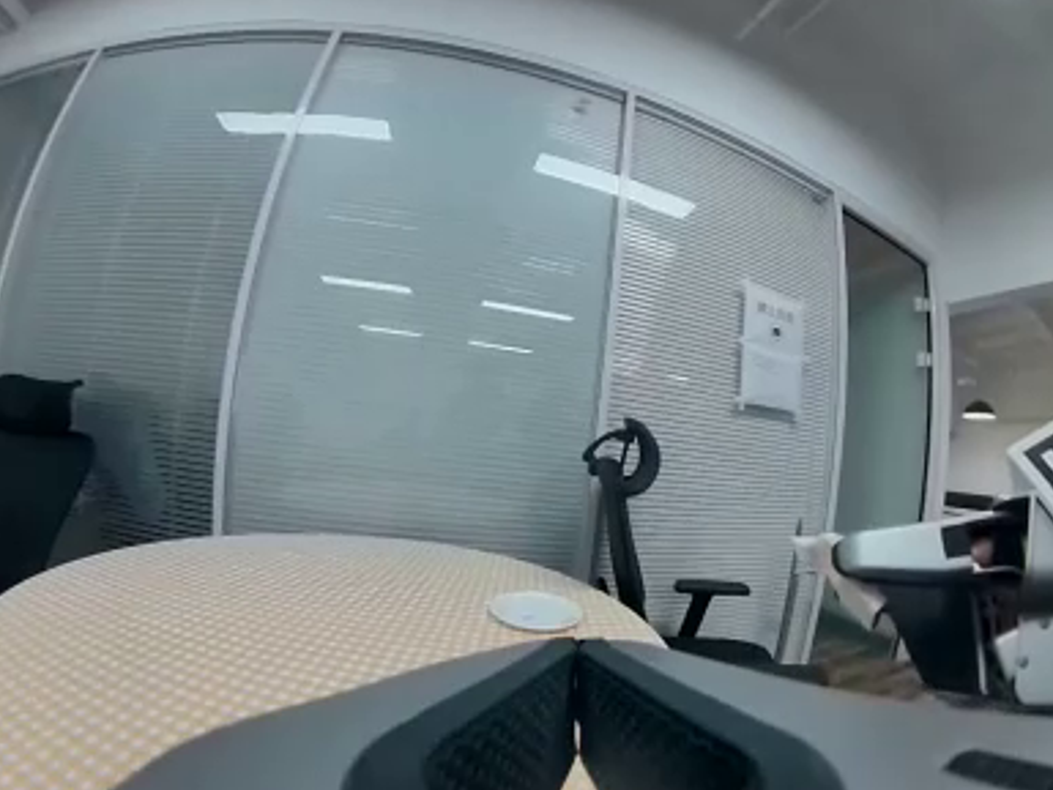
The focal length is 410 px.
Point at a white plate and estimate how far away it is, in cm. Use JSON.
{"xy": [529, 610], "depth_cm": 64.1}
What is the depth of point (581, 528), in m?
1.261
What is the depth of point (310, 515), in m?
1.038
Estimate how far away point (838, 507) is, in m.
1.646
